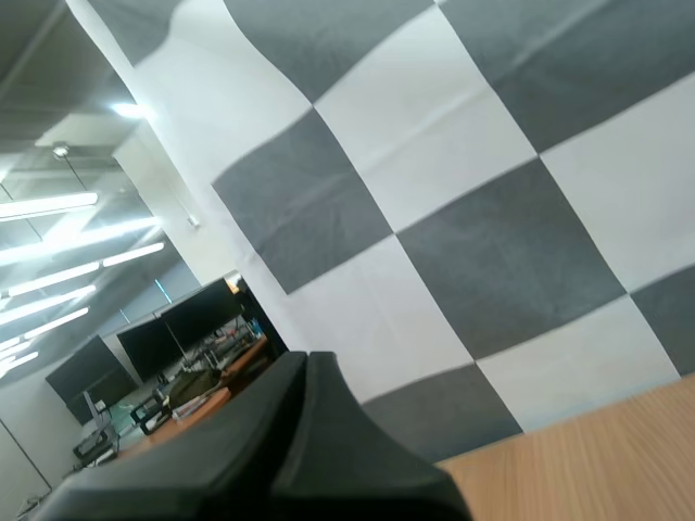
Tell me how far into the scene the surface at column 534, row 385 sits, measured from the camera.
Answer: 0.42 m.
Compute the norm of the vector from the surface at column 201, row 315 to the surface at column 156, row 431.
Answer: 0.91 m.
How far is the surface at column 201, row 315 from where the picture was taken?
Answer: 3.05 m.
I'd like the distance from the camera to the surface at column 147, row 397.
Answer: 2.60 m.
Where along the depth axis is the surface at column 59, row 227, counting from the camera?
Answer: 3.94 m.
